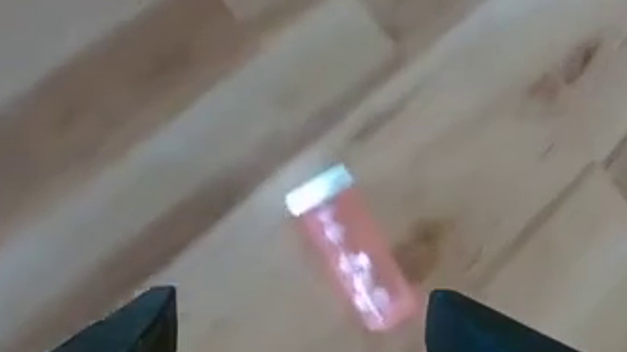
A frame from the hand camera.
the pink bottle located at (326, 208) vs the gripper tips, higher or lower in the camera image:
higher
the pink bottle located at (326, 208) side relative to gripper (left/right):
right
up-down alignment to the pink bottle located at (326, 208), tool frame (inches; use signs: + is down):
1.2
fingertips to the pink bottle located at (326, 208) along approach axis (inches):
5.6
